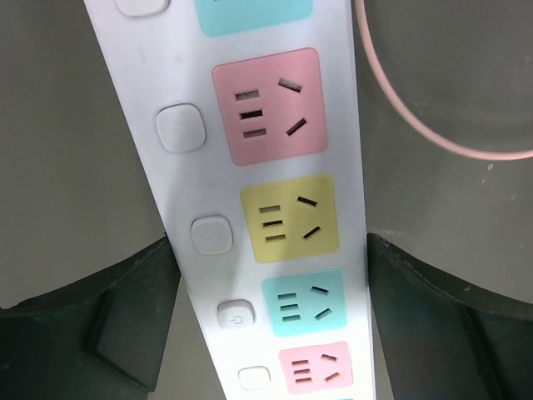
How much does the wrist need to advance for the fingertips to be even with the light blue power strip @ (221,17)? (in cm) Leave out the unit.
2.0
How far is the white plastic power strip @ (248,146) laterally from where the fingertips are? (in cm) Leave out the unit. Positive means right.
-0.9
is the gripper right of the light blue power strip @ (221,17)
Yep.
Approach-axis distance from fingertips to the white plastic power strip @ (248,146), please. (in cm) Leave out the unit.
0.6
